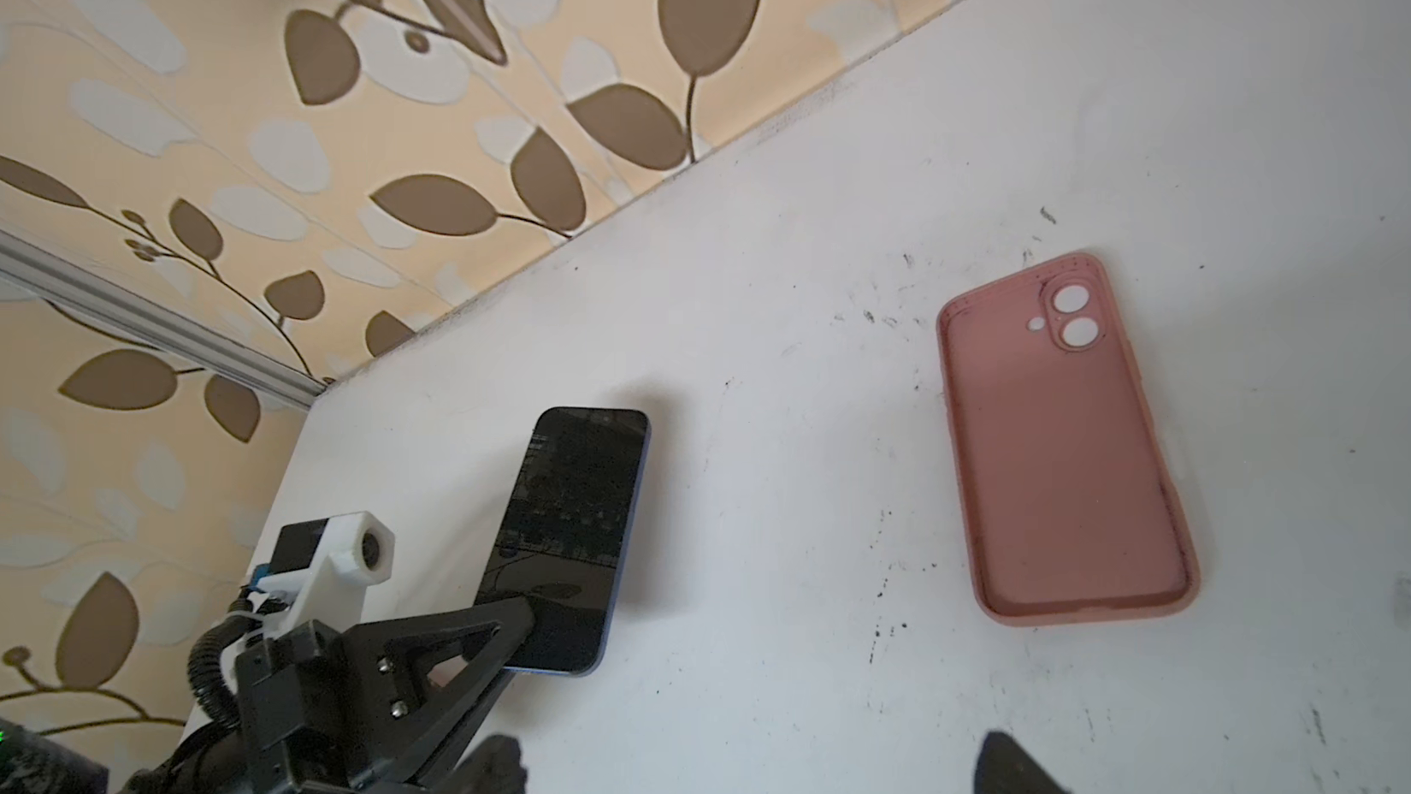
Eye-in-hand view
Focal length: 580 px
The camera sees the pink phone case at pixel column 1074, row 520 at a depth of twenty-three centimetres.
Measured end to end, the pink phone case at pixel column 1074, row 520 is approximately fifteen centimetres.
